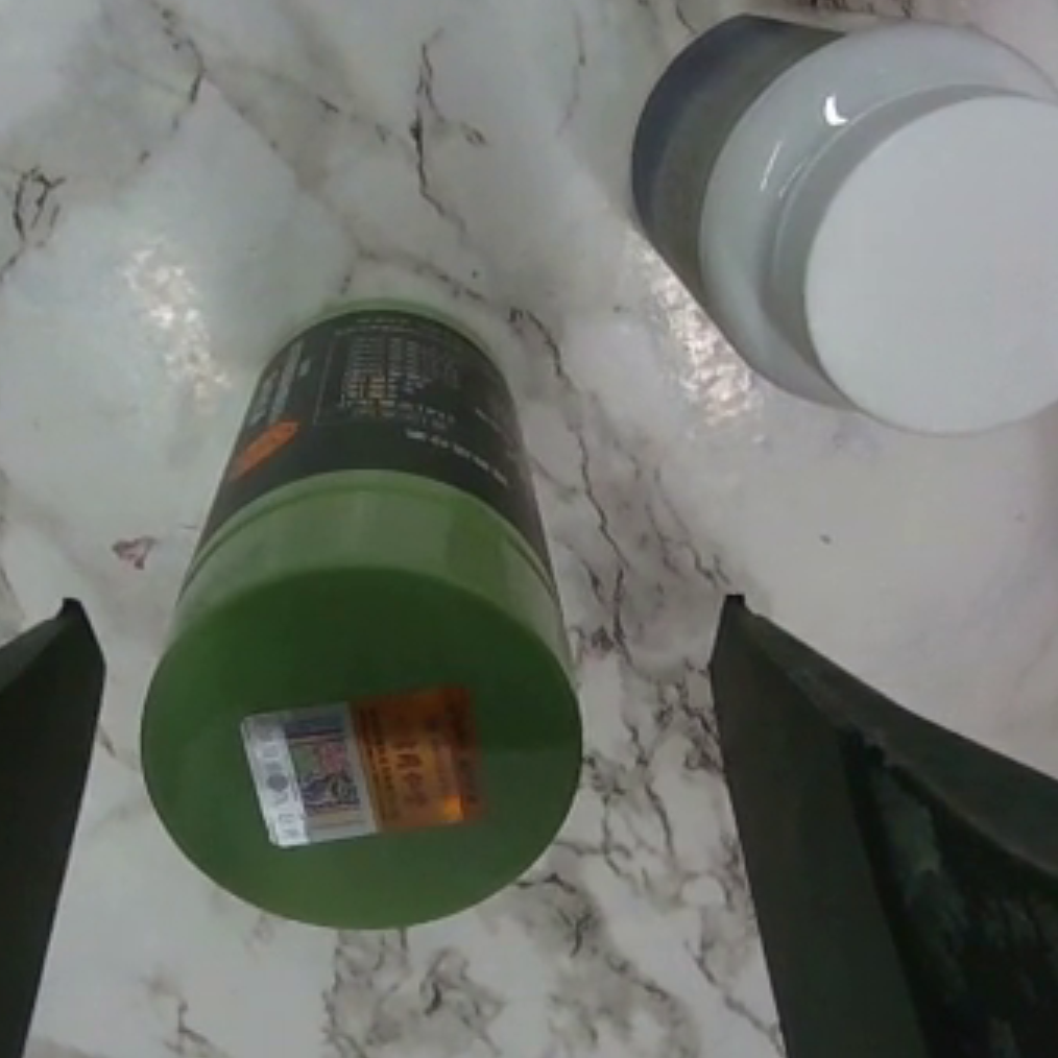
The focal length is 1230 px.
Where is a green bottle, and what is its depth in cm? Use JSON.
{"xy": [364, 734], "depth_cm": 13.3}
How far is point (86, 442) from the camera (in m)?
0.233
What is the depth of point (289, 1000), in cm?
28.9
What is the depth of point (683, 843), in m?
0.274
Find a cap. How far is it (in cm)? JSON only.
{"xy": [962, 258], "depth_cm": 13.4}
